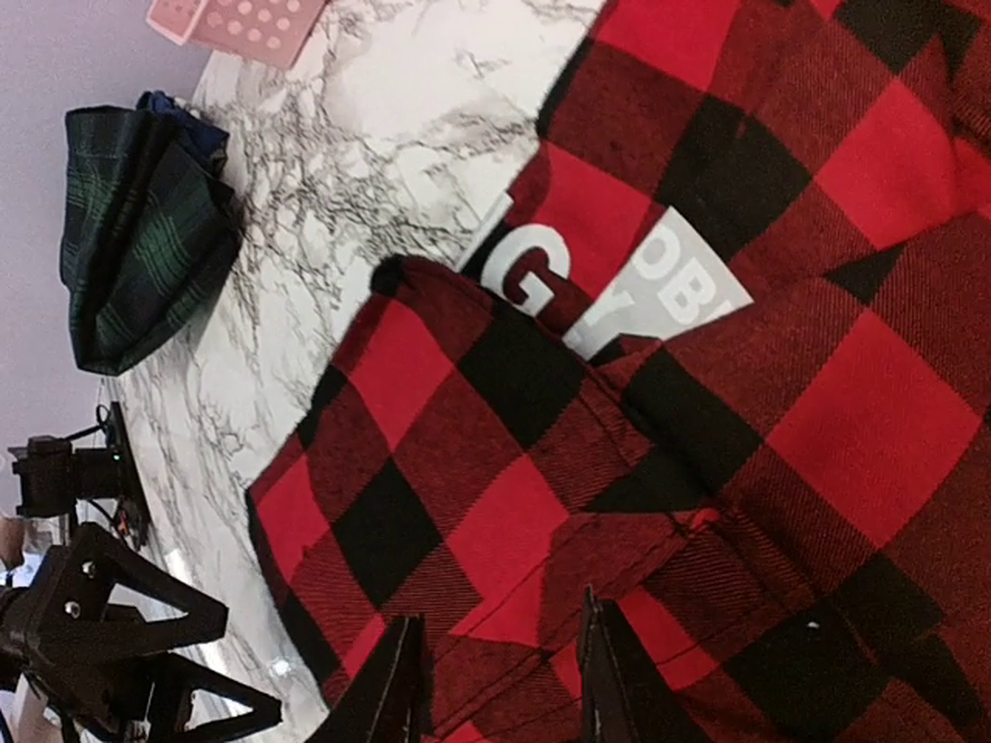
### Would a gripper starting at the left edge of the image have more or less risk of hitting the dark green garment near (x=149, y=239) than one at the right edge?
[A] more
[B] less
A

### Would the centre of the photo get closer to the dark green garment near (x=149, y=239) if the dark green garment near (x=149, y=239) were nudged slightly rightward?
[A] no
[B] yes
B

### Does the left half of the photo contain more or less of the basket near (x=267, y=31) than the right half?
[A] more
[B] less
A

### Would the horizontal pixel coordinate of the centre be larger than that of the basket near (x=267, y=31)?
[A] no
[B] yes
B

